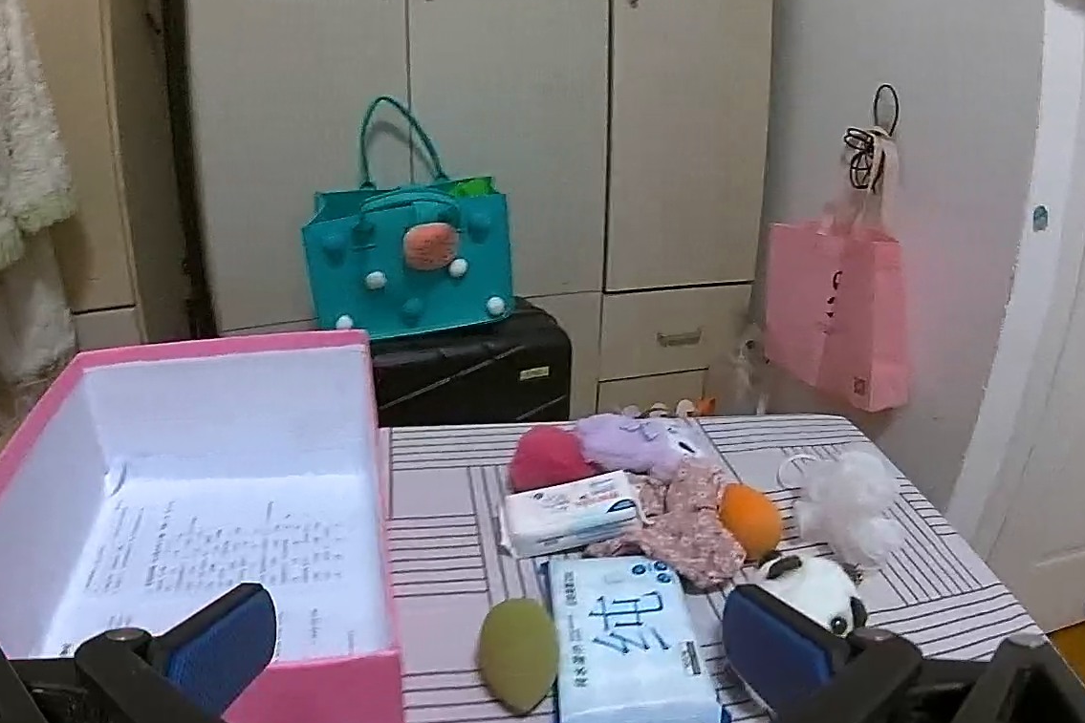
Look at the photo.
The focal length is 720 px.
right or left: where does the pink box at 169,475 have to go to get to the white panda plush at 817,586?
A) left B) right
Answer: B) right
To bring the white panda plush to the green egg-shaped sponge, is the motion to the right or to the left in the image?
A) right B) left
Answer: B) left
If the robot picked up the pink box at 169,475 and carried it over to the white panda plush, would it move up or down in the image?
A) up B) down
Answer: B) down
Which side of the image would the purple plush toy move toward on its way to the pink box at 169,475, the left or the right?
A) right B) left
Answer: B) left
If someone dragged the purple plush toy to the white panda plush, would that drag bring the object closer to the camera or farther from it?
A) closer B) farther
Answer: A) closer
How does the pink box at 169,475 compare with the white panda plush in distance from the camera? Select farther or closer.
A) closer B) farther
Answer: B) farther
